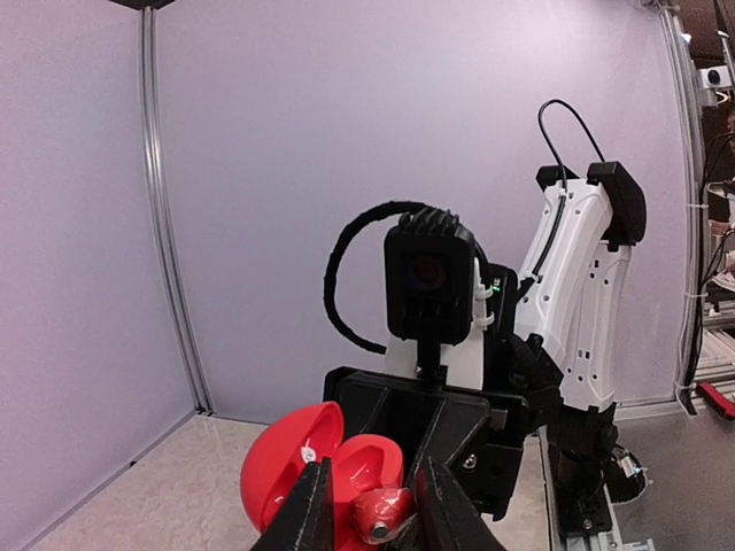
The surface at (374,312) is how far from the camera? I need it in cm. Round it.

73 centimetres

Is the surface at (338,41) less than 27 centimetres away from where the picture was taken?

nope

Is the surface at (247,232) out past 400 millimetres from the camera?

yep

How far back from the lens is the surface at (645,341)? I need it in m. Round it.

0.60 metres

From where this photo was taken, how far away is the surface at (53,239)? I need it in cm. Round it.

55 centimetres

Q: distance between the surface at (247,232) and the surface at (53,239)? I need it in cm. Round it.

37 centimetres

